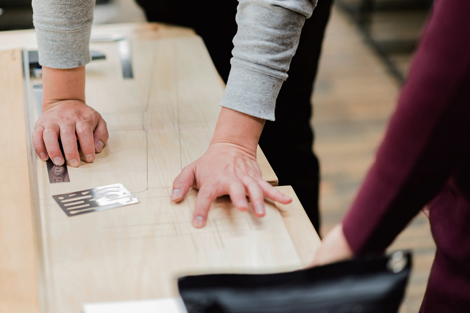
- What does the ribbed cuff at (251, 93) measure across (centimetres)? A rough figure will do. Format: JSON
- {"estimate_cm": 8}
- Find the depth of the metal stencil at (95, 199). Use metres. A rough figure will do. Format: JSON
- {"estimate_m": 1.10}
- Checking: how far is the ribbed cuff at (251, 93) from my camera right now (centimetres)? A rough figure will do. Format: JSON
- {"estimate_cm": 114}
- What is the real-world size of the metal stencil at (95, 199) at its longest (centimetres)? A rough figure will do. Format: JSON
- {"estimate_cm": 11}
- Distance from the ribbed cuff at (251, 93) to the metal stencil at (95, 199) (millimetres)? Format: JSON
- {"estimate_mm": 287}
